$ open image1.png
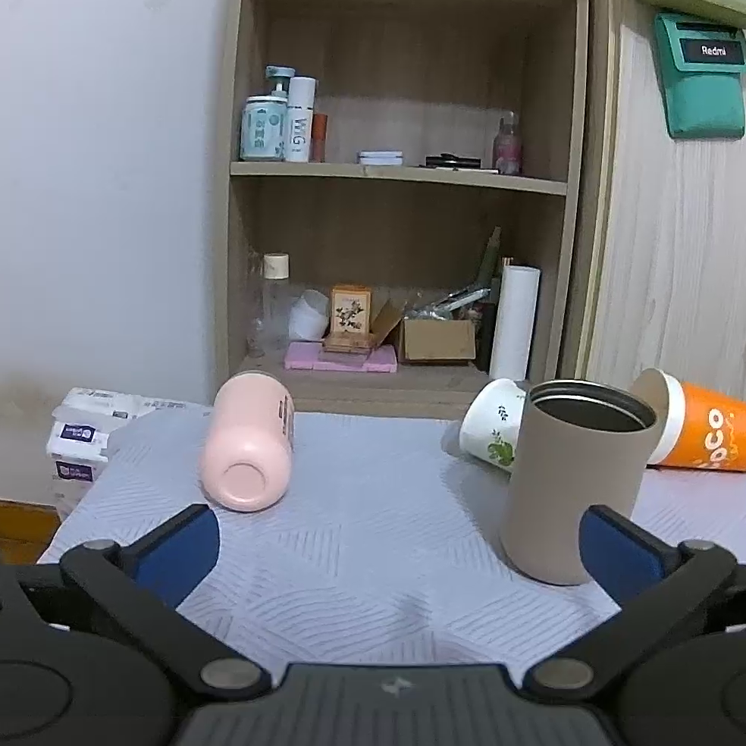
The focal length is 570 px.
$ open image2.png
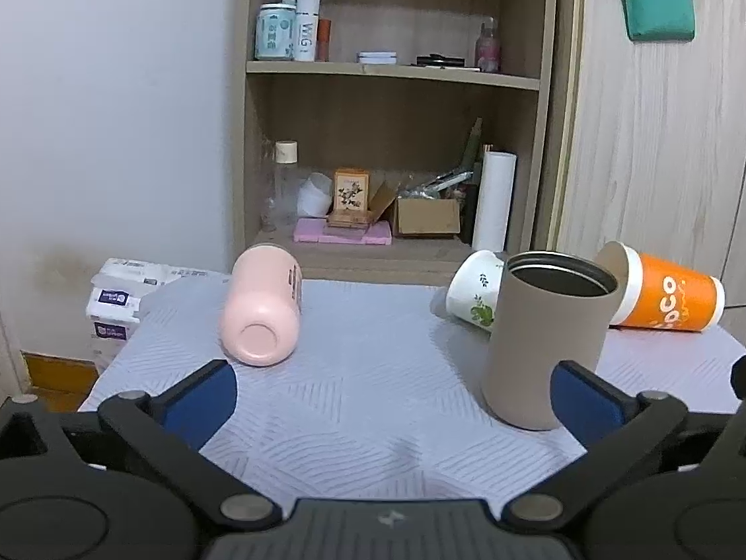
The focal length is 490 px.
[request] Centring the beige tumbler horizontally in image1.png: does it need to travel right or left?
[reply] left
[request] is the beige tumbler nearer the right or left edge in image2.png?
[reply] right
